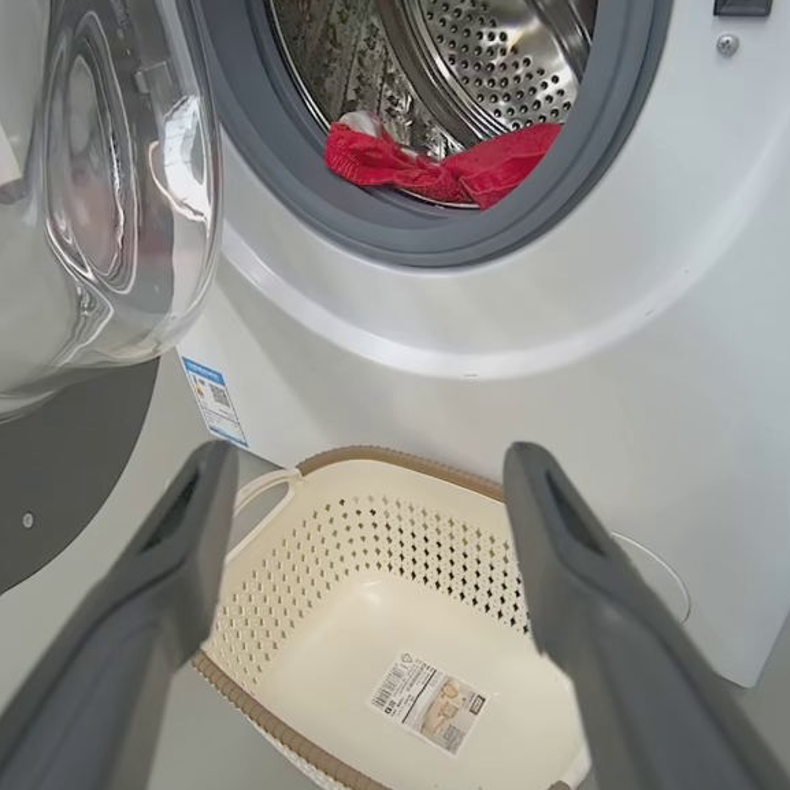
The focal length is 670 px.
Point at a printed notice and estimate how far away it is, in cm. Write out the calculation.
Position in the image: (425, 700)
Edges: (384, 676), (472, 726)
Size in the image = √((472 - 384)² + (726 - 676)²) = 101 px
Physical size ≈ 8.2 cm
Distance = focal length × physical size / size in the image = 670 × 8.2 / 101 = 54.4 cm
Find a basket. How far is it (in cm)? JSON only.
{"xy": [370, 656], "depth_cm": 59.6}
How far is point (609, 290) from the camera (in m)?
0.393
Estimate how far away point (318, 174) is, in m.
0.535
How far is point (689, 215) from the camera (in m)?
0.341
